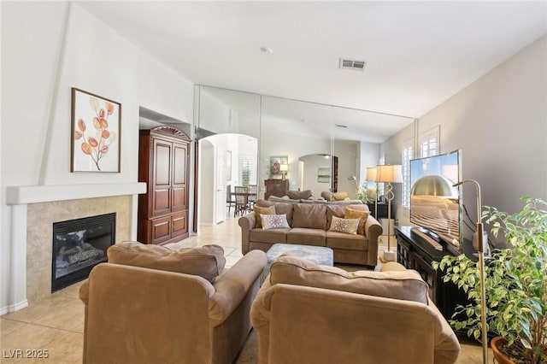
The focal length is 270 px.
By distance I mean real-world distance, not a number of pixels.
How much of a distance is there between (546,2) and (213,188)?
21.6 feet

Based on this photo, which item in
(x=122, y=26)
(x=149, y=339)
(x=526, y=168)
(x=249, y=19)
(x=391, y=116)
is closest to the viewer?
(x=149, y=339)

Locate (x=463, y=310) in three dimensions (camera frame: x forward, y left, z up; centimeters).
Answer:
(203, -145, -98)

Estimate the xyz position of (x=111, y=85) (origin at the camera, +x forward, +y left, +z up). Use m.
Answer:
(3.63, 2.21, 1.32)

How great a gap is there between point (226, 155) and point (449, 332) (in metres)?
7.14

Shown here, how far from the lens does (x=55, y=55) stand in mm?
2877

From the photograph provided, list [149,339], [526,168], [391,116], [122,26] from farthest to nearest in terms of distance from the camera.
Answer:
[391,116] → [122,26] → [526,168] → [149,339]

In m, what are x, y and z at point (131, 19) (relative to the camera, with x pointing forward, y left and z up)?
(3.26, 1.74, 2.00)

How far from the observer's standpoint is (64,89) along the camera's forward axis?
2.95 meters

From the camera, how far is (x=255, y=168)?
6.09 meters

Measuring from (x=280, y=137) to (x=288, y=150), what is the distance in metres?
0.35

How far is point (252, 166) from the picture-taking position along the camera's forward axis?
6527 mm

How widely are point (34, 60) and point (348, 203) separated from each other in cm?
468

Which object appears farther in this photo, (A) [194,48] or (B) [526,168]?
(A) [194,48]

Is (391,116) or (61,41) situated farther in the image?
(391,116)

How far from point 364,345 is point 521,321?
100 cm

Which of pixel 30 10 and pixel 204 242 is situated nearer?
pixel 30 10

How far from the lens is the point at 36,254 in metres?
2.75

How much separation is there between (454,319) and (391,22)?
8.57ft

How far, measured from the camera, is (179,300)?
1.48 metres

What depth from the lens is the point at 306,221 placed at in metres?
4.64

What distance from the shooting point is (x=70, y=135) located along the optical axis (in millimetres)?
3039

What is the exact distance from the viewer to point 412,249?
10.1 ft
